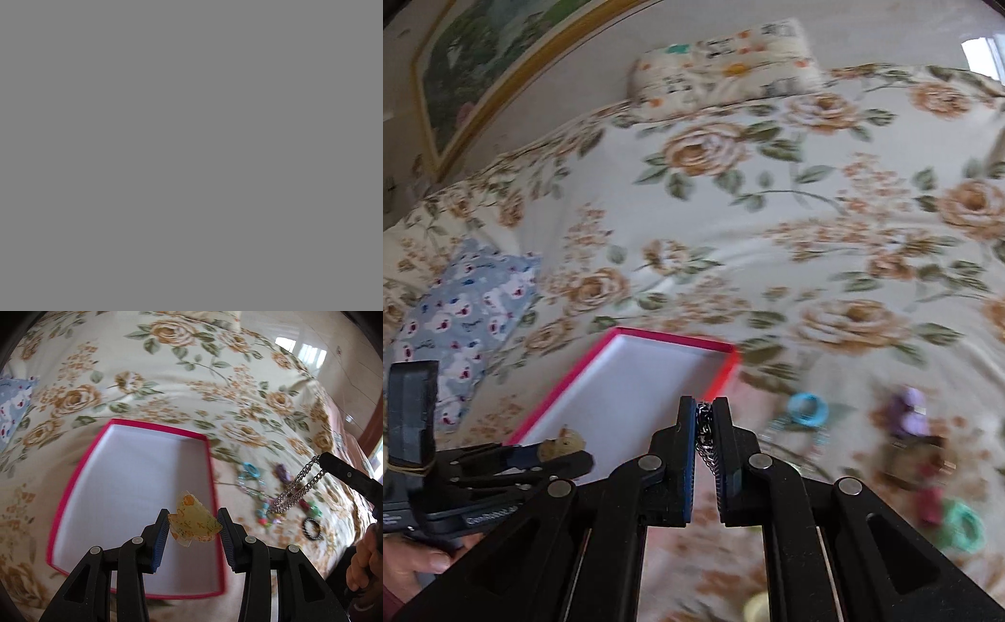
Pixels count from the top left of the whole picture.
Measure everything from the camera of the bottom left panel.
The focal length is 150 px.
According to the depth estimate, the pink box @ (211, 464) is 9.9 inches from the camera.
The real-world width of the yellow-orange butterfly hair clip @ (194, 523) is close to 1.4 inches.
